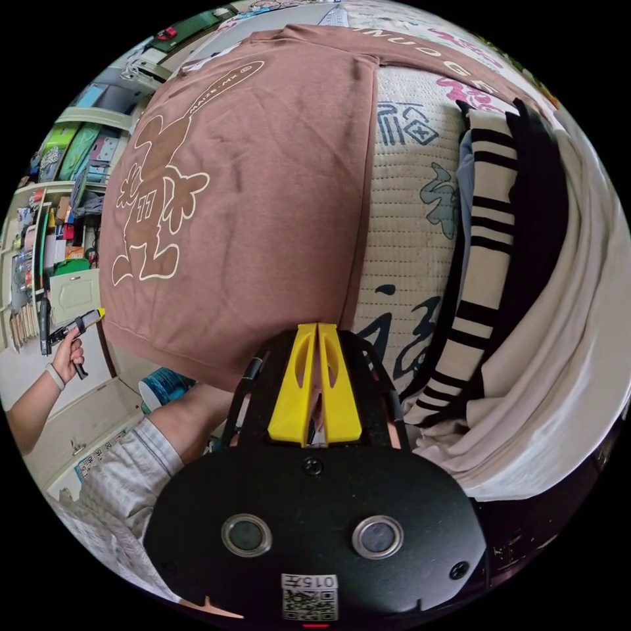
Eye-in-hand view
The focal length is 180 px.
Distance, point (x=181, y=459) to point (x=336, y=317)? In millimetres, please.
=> 441 millimetres
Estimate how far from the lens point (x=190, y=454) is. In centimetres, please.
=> 29.6 centimetres
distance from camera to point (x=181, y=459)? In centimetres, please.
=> 26.4 centimetres
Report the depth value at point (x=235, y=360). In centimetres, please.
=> 22.2 centimetres
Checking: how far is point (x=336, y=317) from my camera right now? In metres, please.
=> 0.193 metres
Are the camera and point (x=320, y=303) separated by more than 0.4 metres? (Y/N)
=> N
